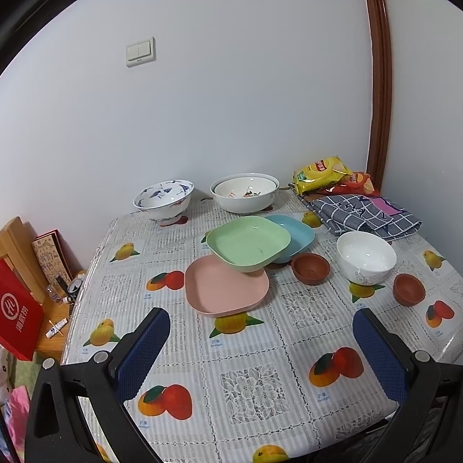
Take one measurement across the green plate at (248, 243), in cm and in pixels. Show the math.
True size ≈ 12.8 cm
Edge pixels: (222, 259), (274, 223)
Apparent size = sqrt((274 - 222)^2 + (259 - 223)^2) = 63 px
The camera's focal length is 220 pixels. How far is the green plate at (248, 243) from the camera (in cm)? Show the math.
Depth = focal length * true size / apparent size = 220 * 12.8 / 63 = 44.7 cm
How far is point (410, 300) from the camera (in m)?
0.336
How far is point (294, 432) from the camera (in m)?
0.196
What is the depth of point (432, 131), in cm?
46.0
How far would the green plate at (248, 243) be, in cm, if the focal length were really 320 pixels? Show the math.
Depth = focal length * true size / apparent size = 320 * 12.8 / 63 = 65.0 cm
